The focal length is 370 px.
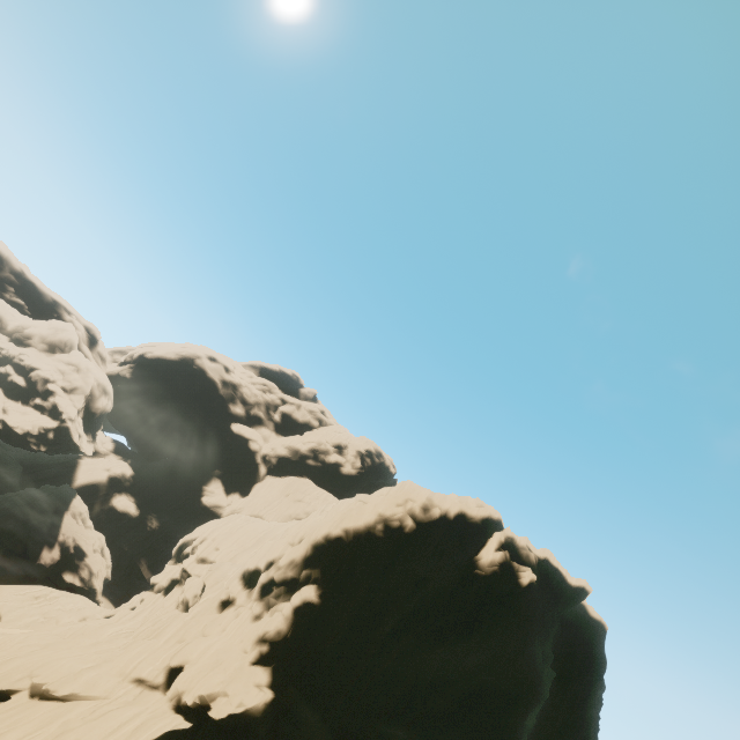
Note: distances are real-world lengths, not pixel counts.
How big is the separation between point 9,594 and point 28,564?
18485 mm

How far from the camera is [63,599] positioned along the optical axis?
40.2 m

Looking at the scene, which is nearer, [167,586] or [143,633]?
[143,633]

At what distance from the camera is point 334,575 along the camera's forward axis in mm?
25781

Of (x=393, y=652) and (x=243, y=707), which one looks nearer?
(x=243, y=707)

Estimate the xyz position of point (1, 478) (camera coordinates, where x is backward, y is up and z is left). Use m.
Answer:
(-66.25, -19.36, 65.94)

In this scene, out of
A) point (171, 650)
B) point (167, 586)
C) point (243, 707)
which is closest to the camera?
point (243, 707)

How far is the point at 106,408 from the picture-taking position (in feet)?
242

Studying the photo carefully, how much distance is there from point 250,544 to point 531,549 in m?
30.5

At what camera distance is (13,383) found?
60000 millimetres

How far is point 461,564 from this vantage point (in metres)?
26.9

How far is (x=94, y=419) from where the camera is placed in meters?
71.1

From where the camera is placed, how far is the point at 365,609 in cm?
2597

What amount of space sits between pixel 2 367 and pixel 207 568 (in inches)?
2189

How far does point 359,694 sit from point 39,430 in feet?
198

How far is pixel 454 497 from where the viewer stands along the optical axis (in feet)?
104

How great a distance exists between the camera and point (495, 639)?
24.9 metres

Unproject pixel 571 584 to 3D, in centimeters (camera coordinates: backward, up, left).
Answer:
(-3195, -1852, -1742)

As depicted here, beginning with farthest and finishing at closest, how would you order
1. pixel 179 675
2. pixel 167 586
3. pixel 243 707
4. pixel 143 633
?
pixel 167 586 → pixel 143 633 → pixel 179 675 → pixel 243 707

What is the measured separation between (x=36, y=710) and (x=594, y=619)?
41828 millimetres

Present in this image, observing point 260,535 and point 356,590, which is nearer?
point 356,590

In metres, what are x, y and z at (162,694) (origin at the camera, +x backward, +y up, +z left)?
(-22.61, -19.82, 12.68)

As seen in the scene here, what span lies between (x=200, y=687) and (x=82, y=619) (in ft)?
99.9
